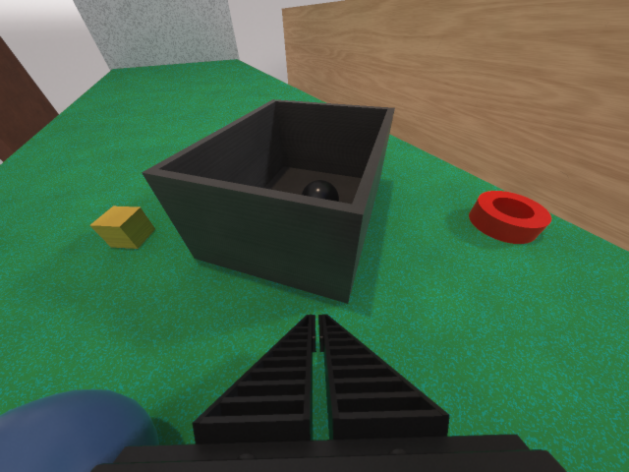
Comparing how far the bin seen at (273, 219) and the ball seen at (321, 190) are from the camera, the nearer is the bin.
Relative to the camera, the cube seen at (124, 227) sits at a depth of 7.4 inches.
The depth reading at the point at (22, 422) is 2.7 inches.
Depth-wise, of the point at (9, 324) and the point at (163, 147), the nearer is the point at (9, 324).
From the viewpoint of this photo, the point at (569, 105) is 15.0 inches away.
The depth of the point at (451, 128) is 22.6 inches.
